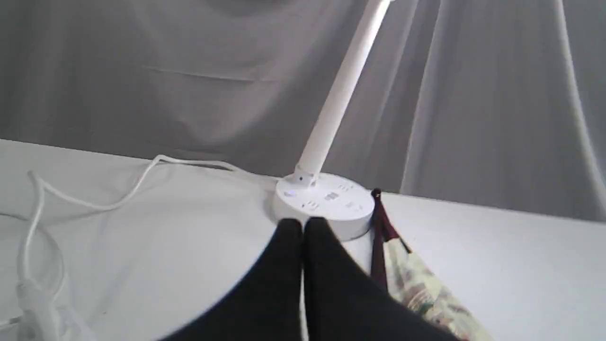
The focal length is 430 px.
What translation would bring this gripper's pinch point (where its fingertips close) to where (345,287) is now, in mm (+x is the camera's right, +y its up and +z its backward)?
(7, 3, 43)

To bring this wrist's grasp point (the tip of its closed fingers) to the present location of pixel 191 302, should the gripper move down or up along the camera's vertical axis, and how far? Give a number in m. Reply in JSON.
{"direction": "down", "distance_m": 0.128}

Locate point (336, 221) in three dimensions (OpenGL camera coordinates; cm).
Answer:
(5.1, -10.1, -56.4)

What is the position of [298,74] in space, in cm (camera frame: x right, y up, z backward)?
(-0.1, 23.5, -141.0)

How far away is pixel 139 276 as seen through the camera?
0.45m

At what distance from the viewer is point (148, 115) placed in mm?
1466

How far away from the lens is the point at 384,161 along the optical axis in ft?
4.76

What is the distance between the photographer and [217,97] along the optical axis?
1.44 metres

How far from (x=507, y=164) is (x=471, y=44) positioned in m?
0.43

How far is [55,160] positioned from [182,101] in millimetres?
787

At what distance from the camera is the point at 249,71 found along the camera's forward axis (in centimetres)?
140.9

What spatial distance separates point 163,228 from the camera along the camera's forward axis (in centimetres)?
54.3

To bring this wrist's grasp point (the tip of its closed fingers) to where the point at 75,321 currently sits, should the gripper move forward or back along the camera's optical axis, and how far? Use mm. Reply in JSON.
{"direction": "forward", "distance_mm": 220}

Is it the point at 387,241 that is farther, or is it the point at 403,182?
the point at 403,182

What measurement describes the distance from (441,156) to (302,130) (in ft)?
1.56

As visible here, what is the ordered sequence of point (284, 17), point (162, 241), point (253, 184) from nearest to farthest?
point (162, 241) → point (253, 184) → point (284, 17)

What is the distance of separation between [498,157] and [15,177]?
136.7 centimetres

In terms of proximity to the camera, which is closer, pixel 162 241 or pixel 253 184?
pixel 162 241

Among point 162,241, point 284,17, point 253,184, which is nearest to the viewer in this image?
point 162,241

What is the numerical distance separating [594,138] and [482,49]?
0.50m

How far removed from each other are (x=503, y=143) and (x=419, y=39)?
18.00 inches

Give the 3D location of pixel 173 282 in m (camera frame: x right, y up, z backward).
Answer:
(-0.132, -0.144, -0.453)

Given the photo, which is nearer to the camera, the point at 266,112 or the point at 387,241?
the point at 387,241

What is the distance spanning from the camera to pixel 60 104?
1.44m

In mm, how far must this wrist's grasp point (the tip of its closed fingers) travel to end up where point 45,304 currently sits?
280

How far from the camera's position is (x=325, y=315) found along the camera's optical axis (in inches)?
2.72

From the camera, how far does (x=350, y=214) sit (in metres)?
0.58
